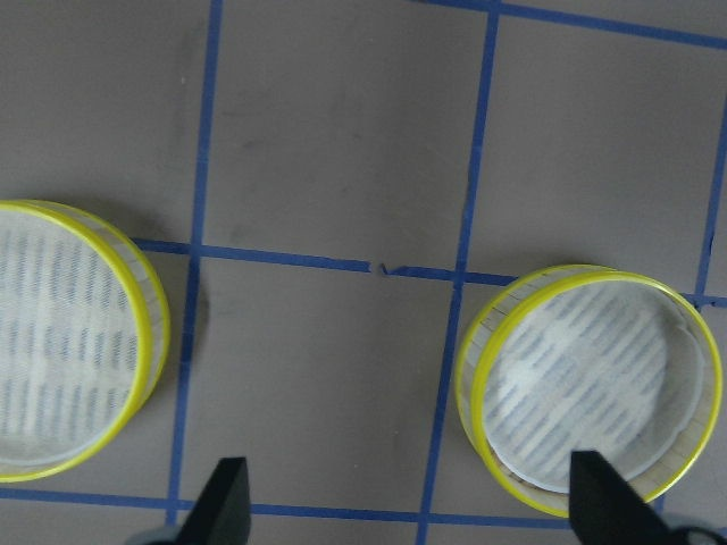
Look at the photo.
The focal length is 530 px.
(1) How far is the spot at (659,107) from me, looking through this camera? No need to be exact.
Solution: About 48 centimeters
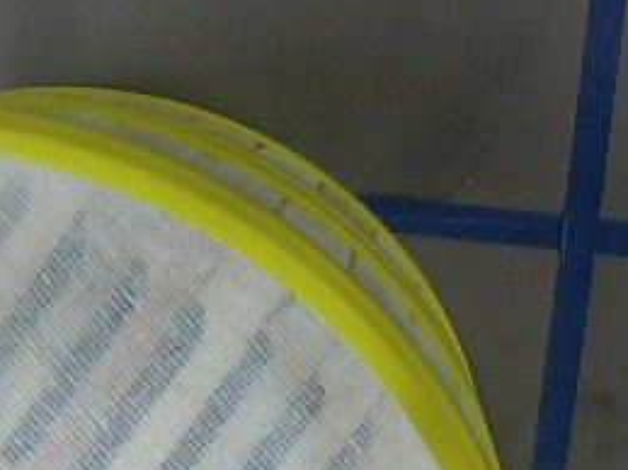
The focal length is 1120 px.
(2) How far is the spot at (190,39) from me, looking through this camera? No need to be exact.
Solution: About 32 centimeters
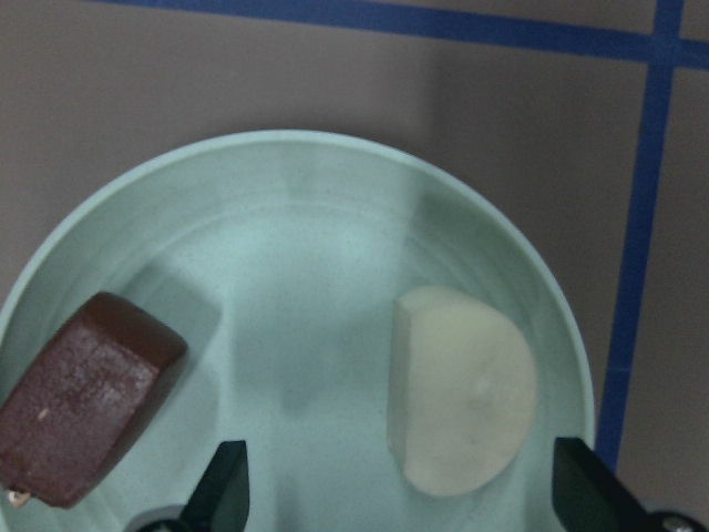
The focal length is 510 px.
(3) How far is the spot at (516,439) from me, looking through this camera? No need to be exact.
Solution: About 16 centimeters
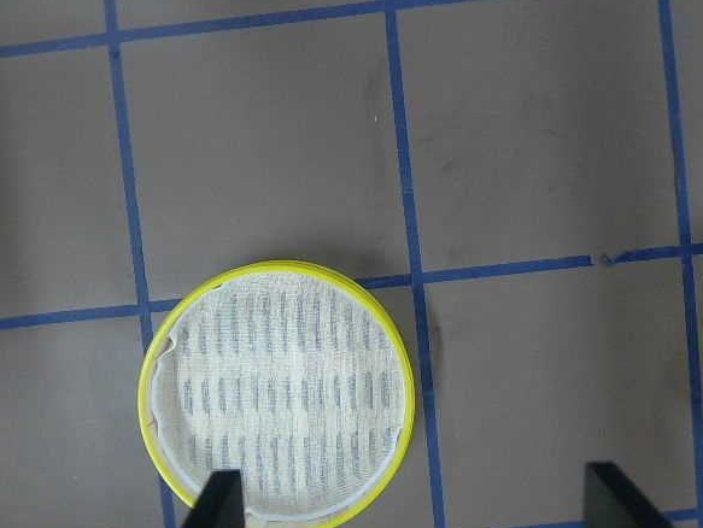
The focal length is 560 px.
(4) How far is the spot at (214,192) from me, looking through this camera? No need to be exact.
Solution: About 50 centimeters
